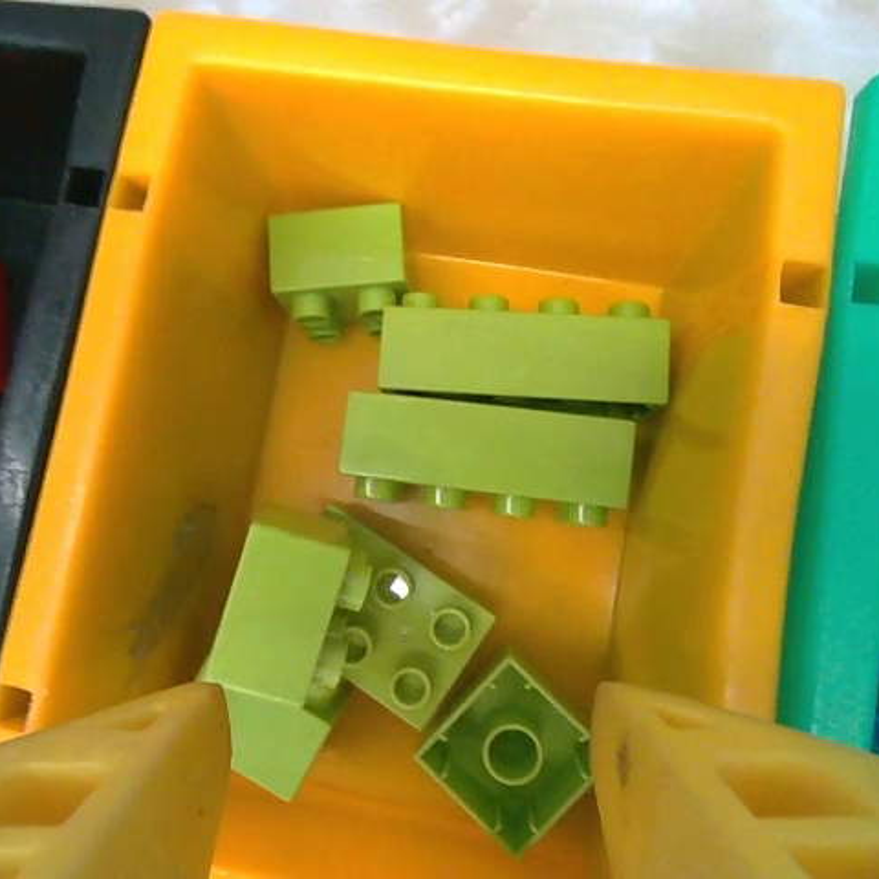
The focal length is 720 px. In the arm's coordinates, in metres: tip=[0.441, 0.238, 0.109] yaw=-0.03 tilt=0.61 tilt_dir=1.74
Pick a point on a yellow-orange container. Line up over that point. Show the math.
Yellow-orange container: pixel (599, 184)
Where the gripper would land: (451, 646)
Error right in the image ≈ 0.032 m
Error up in the image ≈ 0.091 m
Image right, in the arm's axes = (cos(yaw), sin(yaw)) = (cos(-0.03), sin(-0.03)) = (1.000, -0.030)
Image up, in the arm's axes = (-sin(yaw), cos(yaw)) = (0.030, 1.000)
Move = error right * image right + error up * image up = 0.032 * (1.000, -0.030) + 0.091 * (0.030, 1.000) = (0.035, 0.090) m
New position = tip + move = (0.441, 0.238) + (0.035, 0.090) = (0.476, 0.328) m
Distance to move = sqrt(0.035^2 + 0.090^2) = 0.097 m
Lined up already (within 0.02 m)? 0.097 >= 0.02, so no
